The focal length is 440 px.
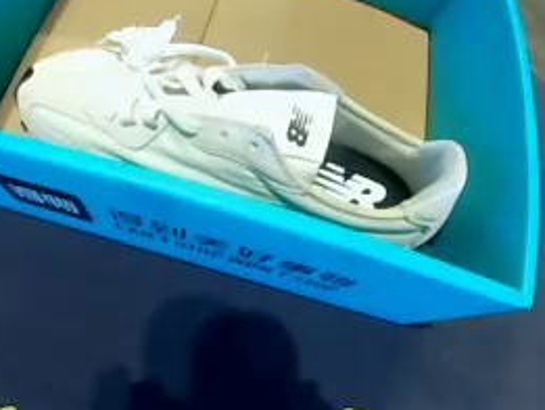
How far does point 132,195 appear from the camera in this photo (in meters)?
0.18

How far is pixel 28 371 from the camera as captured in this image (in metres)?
0.26

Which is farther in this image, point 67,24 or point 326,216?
point 67,24

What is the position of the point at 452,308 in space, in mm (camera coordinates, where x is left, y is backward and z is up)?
(-106, -235, -55)

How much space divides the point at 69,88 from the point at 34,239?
0.11m

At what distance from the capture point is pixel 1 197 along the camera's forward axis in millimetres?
254

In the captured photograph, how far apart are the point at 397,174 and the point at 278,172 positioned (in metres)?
0.12

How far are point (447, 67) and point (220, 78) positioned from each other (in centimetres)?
22.9

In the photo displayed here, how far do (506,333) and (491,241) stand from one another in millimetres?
157

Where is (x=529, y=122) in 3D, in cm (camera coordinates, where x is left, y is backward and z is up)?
(-16.1, -23.6, 5.4)

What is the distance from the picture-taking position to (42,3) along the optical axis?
12.72 inches

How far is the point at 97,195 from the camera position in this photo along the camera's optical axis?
197mm

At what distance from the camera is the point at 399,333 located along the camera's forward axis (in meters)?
0.32

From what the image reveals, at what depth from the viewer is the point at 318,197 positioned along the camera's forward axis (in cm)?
23.4

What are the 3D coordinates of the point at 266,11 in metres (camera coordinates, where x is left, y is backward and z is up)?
(-0.001, -0.380, 0.178)

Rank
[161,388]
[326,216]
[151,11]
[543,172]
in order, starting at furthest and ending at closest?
[543,172] → [151,11] → [161,388] → [326,216]

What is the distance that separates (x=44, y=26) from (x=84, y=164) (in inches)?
9.85

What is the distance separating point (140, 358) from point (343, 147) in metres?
0.20

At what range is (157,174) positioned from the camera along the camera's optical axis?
0.17m

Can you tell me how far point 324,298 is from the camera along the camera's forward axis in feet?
0.98

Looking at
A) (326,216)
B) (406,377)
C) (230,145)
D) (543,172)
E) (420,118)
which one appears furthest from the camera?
(543,172)

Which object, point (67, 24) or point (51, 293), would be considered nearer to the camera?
point (51, 293)

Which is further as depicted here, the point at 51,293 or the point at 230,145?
the point at 51,293
